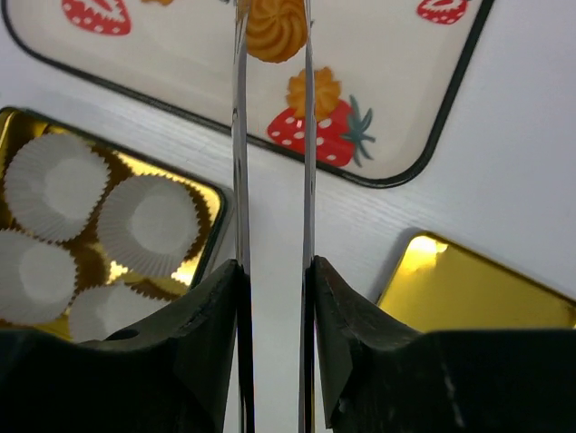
How far does point (493,34) lie from the point of view of this shot? [millimetres]
approximately 281 mm
How far into the scene is point (219,246), counting from the camera? [millimetres]
approximately 295 mm
Please compute the straight-line distance between point (493,34) and point (252,190). [millimetres]
approximately 228 mm
How far from the camera would you say point (107,182) is? [millimetres]
approximately 268 mm
Can you tell how far point (252,190) is from the camera? [millimetres]
approximately 295 mm
Please verify whether the lens is less than 120 mm from point (469,241).
no
